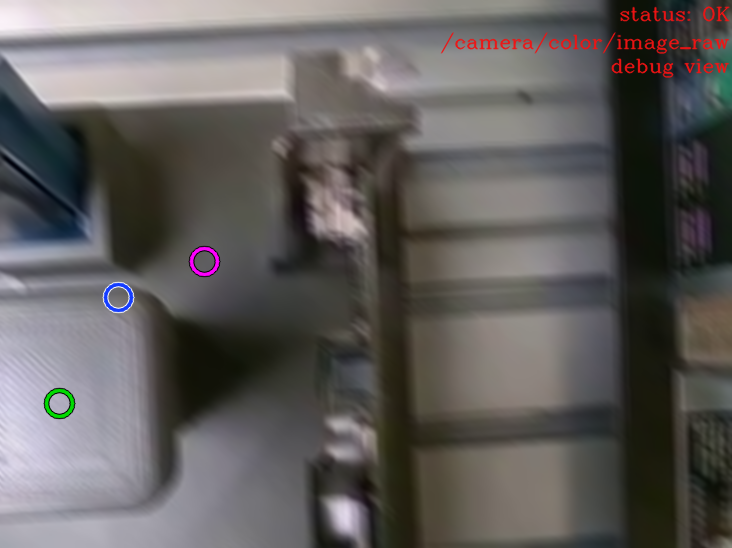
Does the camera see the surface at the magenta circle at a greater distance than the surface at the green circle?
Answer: yes
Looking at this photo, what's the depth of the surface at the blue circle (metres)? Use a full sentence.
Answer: The distance from the camera to the surface at the blue circle comes out to 0.105m.
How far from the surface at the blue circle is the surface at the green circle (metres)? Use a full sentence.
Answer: A string stretched from the surface at the green circle to the surface at the blue circle would measure 0.015m.
